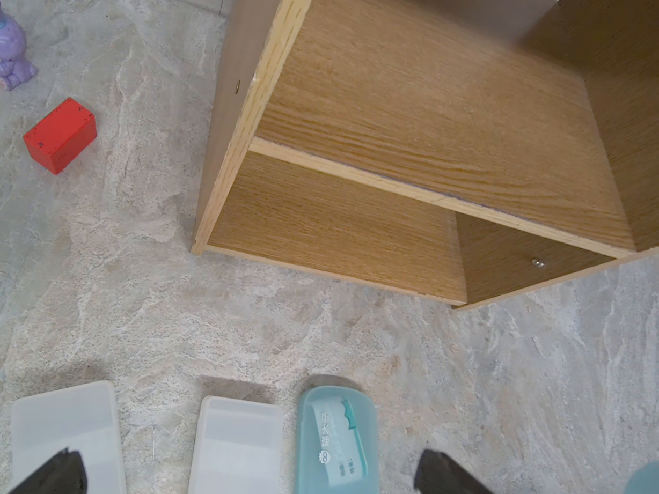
I need the actual distance from the red block located at [60, 135] to point [92, 478], not the on-screen one. A rough figure will do.
Answer:
Approx. 26 centimetres
How far is the red block located at [60, 135] from me, looking through this camera? A rough figure will do.
Answer:
Approx. 27 centimetres
What's the as-the-crow-flies distance from point [248, 408] to point [378, 477]? A rough figure will do.
Answer:
Approx. 15 centimetres
Roughly how far is point [622, 0] from point [173, 392] in the actual scene? A rough figure will do.
Answer:
Approx. 48 centimetres
is the camera less than 38 centimetres away from point [248, 408]
Answer:
Yes
In terms of depth, which comes first from the camera: point [647, 122] or point [92, 478]?
Answer:
Point [92, 478]
